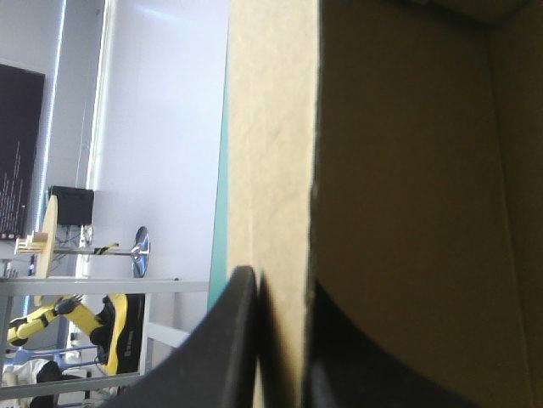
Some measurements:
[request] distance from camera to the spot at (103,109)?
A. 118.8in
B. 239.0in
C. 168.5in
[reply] C
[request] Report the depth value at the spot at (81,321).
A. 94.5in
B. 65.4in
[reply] A
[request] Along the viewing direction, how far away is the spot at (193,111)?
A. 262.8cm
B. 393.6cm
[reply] A
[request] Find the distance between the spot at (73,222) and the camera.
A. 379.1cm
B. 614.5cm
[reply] A
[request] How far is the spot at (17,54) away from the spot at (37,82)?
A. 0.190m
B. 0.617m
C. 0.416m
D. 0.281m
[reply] D
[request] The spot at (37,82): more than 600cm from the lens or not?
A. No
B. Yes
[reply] A
